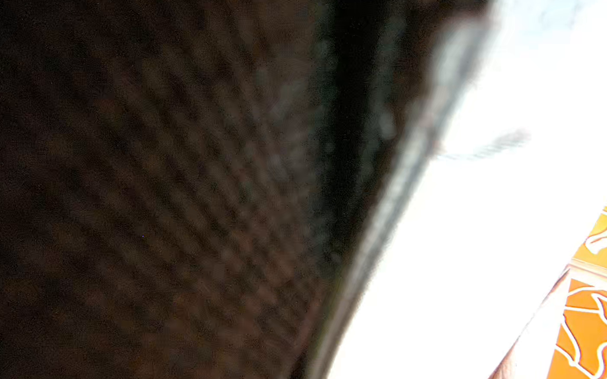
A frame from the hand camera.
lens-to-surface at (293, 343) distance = 58mm
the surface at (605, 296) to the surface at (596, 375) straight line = 168mm
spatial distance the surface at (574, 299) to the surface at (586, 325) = 57mm
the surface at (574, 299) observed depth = 721mm
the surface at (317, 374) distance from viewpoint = 58mm
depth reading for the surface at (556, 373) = 663mm
